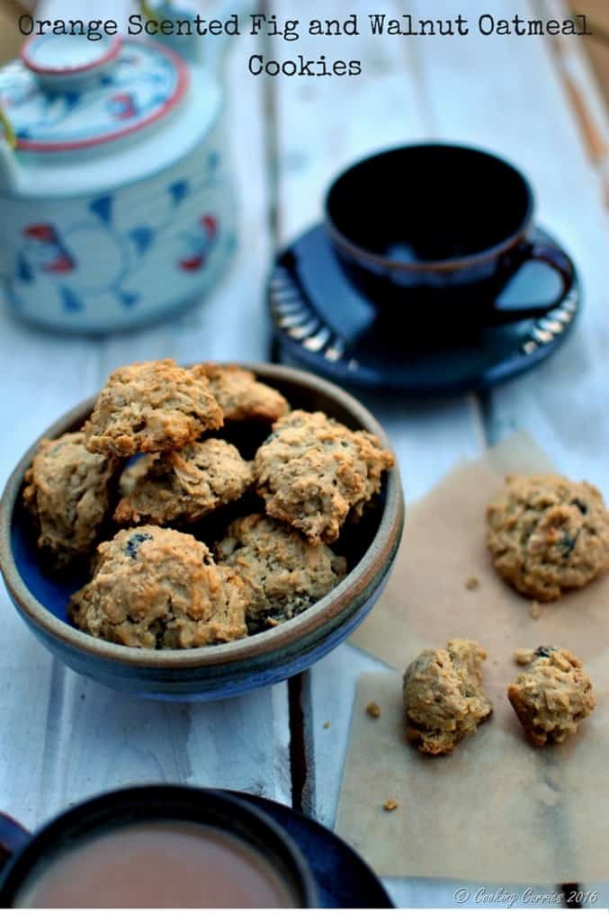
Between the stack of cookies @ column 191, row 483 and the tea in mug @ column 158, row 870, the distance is 14.0 cm.
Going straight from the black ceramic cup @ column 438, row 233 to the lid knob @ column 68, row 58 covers 19.1 cm.
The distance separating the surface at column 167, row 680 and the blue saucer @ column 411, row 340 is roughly 23.6 cm.
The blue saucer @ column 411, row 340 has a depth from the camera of 66.9 cm.
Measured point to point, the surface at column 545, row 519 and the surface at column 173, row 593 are 16.1 cm apart.
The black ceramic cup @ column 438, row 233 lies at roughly 71.3 cm from the camera.
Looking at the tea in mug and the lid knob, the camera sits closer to the tea in mug.
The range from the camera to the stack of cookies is 52.5 cm.
